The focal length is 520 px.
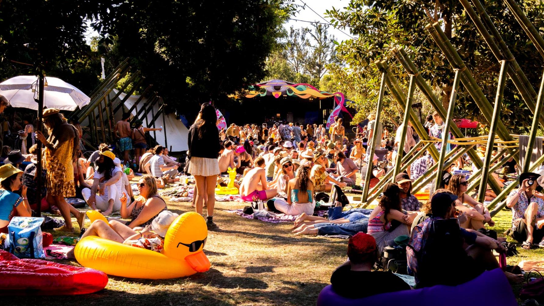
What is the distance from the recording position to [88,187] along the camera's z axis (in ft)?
32.8

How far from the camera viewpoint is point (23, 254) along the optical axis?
571cm

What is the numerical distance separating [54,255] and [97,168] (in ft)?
14.9

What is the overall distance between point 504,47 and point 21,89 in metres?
11.7

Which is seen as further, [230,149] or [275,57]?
[275,57]

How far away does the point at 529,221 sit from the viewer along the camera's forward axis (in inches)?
279

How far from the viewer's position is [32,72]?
6025 mm

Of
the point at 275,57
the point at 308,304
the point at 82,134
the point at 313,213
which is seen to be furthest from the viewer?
the point at 275,57

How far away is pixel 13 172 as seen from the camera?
19.9ft

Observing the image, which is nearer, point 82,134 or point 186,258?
point 186,258

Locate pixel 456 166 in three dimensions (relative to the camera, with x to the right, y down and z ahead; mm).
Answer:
(4859, 351, 13807)

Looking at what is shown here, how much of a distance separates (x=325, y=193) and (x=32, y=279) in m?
7.00

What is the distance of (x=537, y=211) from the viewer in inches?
280

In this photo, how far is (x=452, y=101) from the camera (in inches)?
330

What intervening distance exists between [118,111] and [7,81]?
8553 mm

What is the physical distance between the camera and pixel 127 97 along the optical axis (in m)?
21.4

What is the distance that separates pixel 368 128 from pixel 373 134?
23.9ft

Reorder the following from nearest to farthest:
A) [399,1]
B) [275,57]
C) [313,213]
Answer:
1. [313,213]
2. [399,1]
3. [275,57]

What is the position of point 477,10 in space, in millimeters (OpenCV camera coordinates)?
(3244, -2249, 8235)

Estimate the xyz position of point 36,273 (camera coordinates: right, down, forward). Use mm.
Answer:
(-2165, 1106, 4838)

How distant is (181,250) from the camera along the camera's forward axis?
547 centimetres

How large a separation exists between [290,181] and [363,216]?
1.41 metres

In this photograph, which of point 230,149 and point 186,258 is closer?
point 186,258
